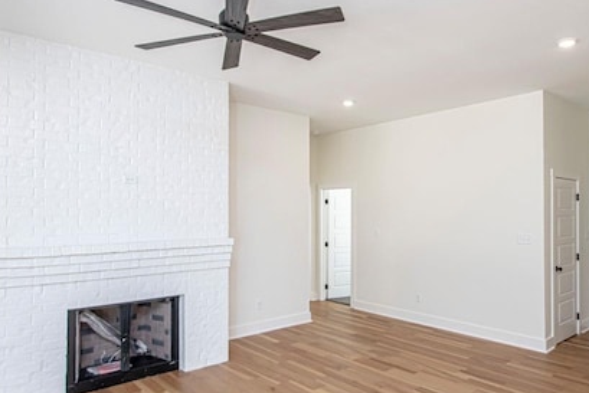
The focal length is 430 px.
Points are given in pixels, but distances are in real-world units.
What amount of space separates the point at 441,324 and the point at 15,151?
5.20 metres

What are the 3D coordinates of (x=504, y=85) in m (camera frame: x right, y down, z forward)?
(2.30, -1.20, 4.63)

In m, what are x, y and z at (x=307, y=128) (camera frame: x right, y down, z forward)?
(0.20, -0.98, 6.28)

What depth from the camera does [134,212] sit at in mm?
4084

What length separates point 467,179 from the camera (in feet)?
18.1

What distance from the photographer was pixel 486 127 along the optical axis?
5320 millimetres

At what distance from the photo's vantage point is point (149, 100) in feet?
13.8

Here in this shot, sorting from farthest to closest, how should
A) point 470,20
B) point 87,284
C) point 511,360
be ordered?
point 511,360, point 87,284, point 470,20

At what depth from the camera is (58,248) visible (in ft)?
11.8

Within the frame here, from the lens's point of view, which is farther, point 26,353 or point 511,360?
point 511,360

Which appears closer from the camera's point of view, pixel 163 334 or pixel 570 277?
pixel 163 334

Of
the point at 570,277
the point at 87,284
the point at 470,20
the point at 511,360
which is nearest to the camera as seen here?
the point at 470,20

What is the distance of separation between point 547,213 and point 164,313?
4.38 m

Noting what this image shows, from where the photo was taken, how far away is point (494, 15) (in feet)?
9.79

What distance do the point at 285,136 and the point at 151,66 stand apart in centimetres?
223

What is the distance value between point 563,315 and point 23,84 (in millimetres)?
6227

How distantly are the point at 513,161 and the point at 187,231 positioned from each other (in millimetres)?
3827

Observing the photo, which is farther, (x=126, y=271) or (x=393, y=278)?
(x=393, y=278)

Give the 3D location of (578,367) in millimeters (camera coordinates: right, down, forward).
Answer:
(2906, 1754, 4243)

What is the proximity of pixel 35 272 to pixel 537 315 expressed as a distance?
508cm

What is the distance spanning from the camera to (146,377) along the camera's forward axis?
4.10 meters

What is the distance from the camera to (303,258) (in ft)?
20.2

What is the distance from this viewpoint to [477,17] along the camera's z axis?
3.04 meters
